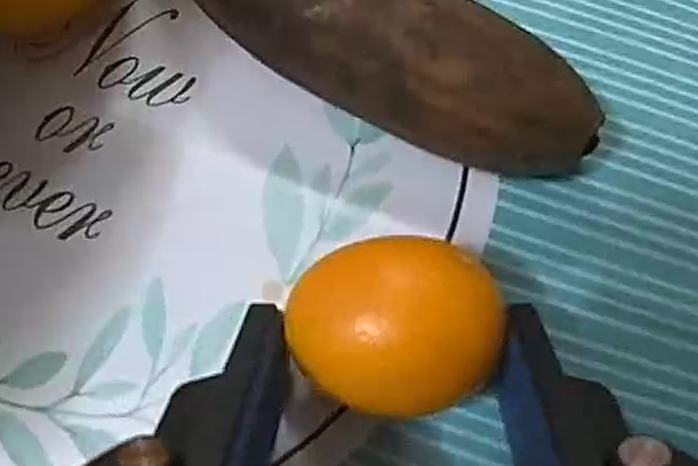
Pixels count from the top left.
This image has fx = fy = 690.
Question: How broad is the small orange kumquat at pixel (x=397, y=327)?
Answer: ~3.6 centimeters

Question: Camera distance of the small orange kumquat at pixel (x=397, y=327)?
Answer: ~10.3 centimeters

